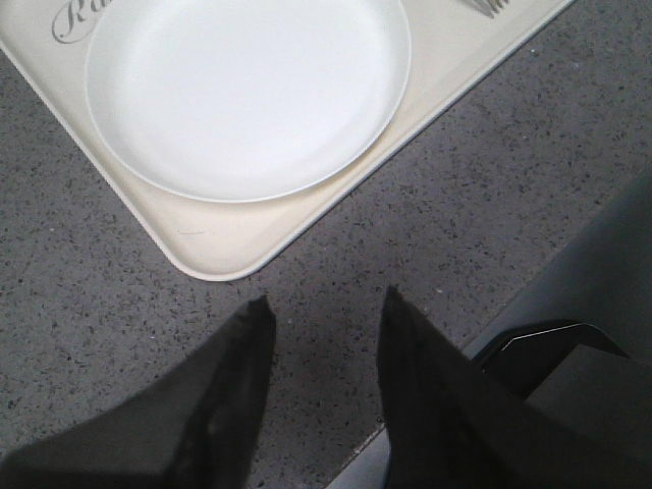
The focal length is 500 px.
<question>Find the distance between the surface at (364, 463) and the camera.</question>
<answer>22.7 cm.</answer>
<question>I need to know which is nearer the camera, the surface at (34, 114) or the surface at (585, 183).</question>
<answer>The surface at (585, 183).</answer>
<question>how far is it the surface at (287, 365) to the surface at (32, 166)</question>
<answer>19.0 cm.</answer>
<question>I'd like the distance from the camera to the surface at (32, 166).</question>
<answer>29.4 cm.</answer>
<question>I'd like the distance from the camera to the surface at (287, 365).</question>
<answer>24.3 cm.</answer>
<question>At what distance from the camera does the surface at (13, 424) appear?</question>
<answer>24.3 cm.</answer>
